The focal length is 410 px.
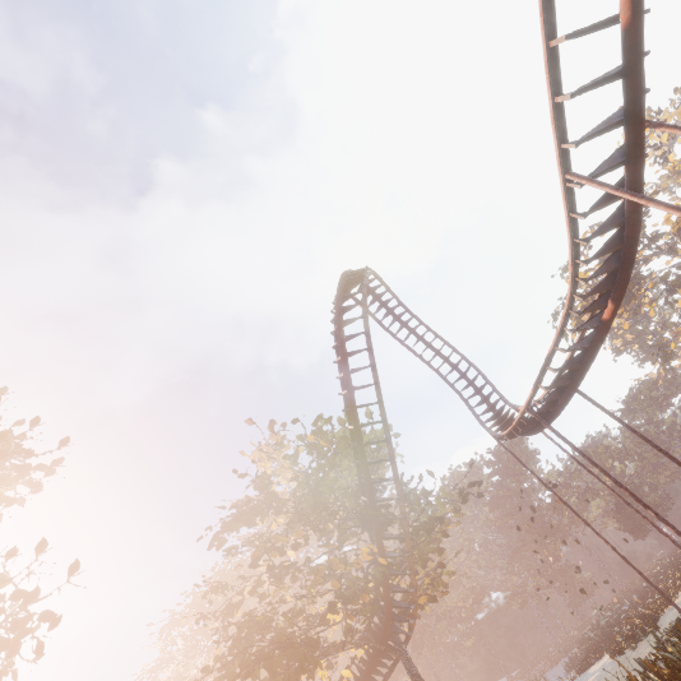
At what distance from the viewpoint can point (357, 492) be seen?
23.0m

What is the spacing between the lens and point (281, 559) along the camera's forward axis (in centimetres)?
6429

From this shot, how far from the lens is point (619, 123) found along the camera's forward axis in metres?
8.29

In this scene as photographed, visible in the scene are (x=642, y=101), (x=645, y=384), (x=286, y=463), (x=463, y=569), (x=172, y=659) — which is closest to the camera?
(x=642, y=101)

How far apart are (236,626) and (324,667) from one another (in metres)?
8.15

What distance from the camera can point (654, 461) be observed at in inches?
2543

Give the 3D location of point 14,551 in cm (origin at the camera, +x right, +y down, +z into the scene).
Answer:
(-829, 541, 1067)

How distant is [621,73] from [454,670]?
7851 centimetres

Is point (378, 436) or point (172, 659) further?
point (172, 659)

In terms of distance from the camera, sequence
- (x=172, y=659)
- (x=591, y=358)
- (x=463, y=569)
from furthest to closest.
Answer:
(x=463, y=569)
(x=172, y=659)
(x=591, y=358)

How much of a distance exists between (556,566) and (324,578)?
79.5m

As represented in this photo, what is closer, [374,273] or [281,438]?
[374,273]

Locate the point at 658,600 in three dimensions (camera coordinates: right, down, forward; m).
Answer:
(21.66, 17.64, 26.65)

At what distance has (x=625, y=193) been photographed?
8.20 m

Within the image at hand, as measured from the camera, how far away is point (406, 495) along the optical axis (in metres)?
20.3

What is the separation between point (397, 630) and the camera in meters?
20.2

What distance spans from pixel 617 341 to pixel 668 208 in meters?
71.4

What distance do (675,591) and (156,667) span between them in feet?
170

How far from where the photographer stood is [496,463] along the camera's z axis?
7028cm

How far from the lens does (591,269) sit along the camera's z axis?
4196cm

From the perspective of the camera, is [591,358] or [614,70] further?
[591,358]

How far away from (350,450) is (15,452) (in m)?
16.2

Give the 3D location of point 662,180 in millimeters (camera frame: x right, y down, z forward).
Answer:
(33628, -16605, 41469)
